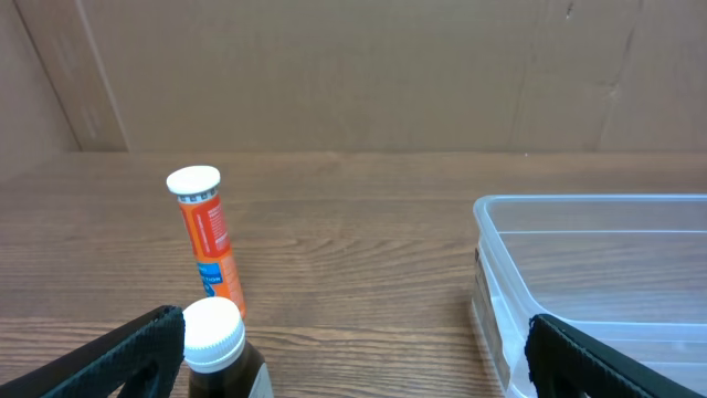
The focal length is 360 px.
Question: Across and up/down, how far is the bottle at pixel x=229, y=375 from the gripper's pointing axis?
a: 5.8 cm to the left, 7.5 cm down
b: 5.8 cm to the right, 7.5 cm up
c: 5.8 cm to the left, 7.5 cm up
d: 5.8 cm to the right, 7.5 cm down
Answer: a

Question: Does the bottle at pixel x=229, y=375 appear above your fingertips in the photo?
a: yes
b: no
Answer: b

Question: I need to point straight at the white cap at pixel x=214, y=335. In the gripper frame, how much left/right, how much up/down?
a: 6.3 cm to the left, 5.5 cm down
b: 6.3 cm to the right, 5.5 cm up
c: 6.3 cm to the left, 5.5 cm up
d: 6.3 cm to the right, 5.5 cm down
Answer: a

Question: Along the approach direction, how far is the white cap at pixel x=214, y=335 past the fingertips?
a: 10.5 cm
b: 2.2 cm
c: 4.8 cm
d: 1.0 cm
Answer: c

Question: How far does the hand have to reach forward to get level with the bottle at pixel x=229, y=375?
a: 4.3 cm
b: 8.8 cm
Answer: a

